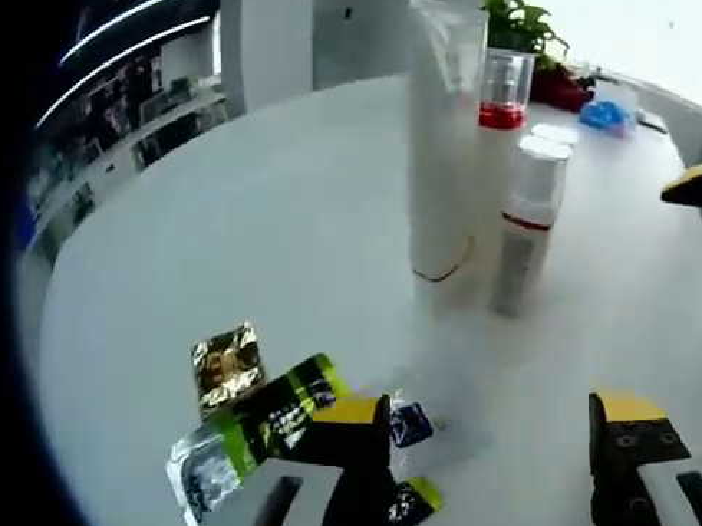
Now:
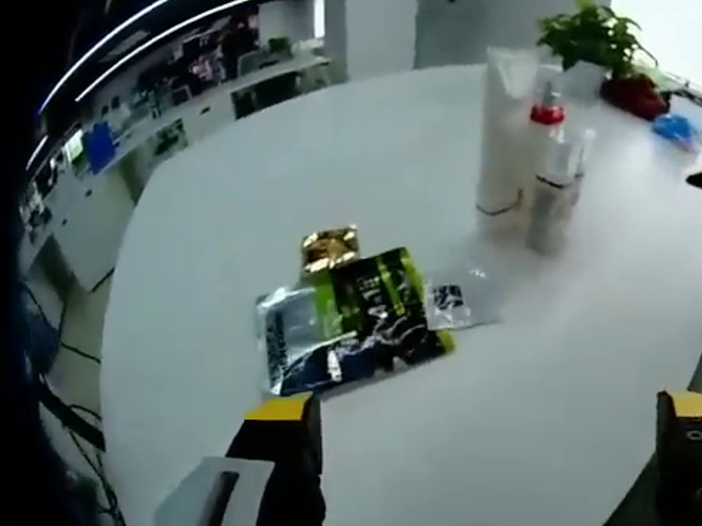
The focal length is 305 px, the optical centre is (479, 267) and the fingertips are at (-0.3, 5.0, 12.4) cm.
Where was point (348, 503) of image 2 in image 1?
out of view
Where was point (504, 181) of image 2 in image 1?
[450, 230]
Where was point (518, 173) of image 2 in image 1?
[472, 213]
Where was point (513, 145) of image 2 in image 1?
[460, 173]
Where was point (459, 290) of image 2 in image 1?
[420, 409]
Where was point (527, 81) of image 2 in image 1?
[473, 67]
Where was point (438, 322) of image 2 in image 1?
[406, 469]
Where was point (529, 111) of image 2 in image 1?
[477, 115]
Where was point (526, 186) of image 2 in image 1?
[483, 230]
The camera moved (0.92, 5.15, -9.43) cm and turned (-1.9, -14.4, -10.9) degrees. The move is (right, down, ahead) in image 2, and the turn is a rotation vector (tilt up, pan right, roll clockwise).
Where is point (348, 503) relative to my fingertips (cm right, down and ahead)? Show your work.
Match in image 1: out of view, so can't triangulate
Depth ~ 13.5 cm
Right of the camera ~ -8.3 cm
Down from the camera ~ 14.8 cm
From the fingertips = (right, down, depth) - fingertips = (-8.3, 14.8, 13.5) - (-0.3, 5.0, 12.4) = (-8.0, 9.8, 1.1) cm
Between the fingers? no
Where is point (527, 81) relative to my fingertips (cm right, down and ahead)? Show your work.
Match in image 1: (473, 67)
Lens distortion: large, but it mostly cancels out here
With the camera's turn undone = (473, 67) rotated by (1.9, 14.4, 10.9) degrees = (594, 53)
Parallax in x = 594 - 527 = 67 px
Pixels from centre = 594 - 479 = 115 px
Depth = (focal length * move right - pixels from centre * move ahead) / parallax = (305 * 0.92 - 115 * (-9.43)) / 67 = (280.6 - (-1084.45)) / 67 = 1365.05 / 67 = 20.4 cm
Right of the camera ~ 3.7 cm
Down from the camera ~ -14.6 cm
From the fingertips = (right, down, depth) - fingertips = (3.7, -14.6, 20.4) - (-0.3, 5.0, 12.4) = (4.0, -19.6, 8.0) cm
Between the fingers? no
